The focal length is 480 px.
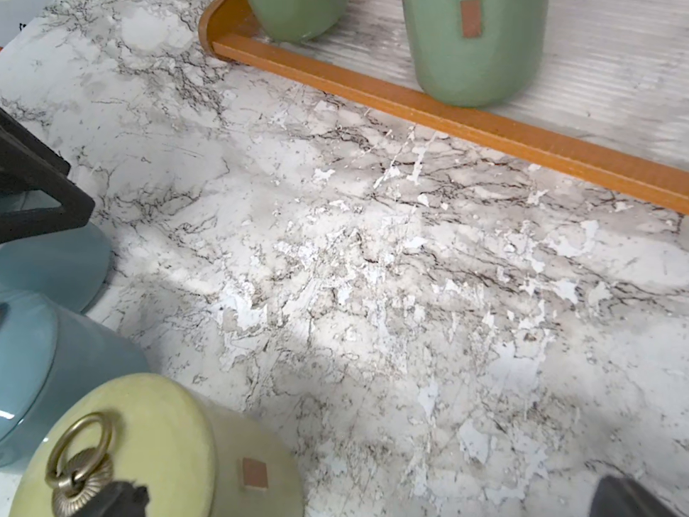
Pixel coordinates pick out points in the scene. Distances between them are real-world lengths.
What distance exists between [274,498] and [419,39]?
221 millimetres

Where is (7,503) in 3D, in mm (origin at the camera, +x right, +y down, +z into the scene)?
(-187, 127, 275)

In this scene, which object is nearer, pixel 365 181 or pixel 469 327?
pixel 469 327

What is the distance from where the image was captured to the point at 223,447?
17.0 centimetres

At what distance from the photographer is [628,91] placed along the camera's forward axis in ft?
0.88

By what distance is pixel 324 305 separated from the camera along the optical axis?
27.0 cm

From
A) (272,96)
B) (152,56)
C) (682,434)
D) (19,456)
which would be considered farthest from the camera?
(152,56)

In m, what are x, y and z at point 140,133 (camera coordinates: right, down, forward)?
(-0.166, -0.096, 0.392)

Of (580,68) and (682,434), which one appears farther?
(580,68)

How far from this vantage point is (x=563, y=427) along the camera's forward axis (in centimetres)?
20.9

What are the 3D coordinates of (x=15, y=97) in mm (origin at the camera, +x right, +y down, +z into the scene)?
(-326, -150, 476)

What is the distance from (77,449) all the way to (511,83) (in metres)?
0.26

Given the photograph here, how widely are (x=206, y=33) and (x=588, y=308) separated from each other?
0.32m

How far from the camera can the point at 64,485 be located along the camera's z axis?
15.3cm

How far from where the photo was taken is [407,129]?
1.020ft

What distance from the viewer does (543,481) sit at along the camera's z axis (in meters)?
0.20

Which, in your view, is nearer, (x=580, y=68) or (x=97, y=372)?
(x=97, y=372)

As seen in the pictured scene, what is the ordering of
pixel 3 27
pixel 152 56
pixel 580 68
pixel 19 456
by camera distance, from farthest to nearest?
1. pixel 3 27
2. pixel 152 56
3. pixel 580 68
4. pixel 19 456

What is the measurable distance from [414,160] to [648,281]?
0.14 meters

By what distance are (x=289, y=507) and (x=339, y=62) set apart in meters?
0.27

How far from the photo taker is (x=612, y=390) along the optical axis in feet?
0.69

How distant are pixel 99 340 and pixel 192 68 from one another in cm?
25.3

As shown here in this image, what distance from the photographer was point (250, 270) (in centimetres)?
29.6
